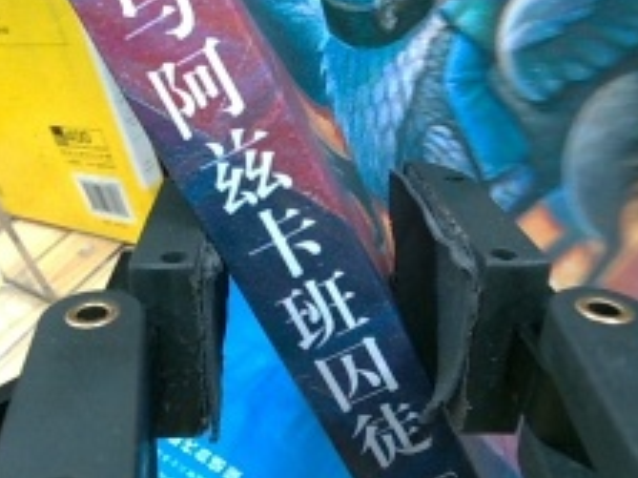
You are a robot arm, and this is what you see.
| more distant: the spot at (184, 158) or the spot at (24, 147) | the spot at (24, 147) |
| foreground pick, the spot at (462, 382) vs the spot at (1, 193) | the spot at (462, 382) |
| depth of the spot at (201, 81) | 3.2 inches |
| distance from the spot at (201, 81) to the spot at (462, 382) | 2.1 inches |
